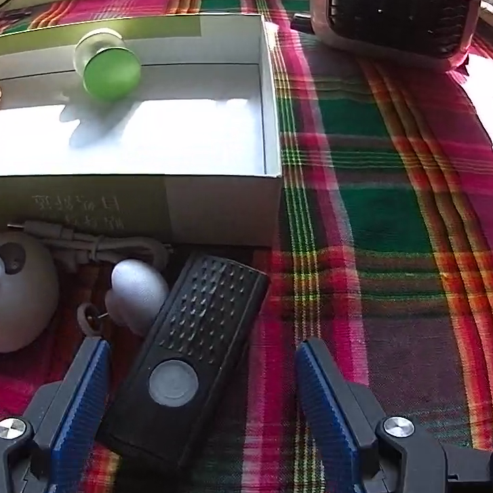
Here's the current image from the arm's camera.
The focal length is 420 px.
From the viewpoint of this photo, the black remote is 10.0 centimeters away.
From the image, the width of the black remote is estimated at 2.5 centimeters.
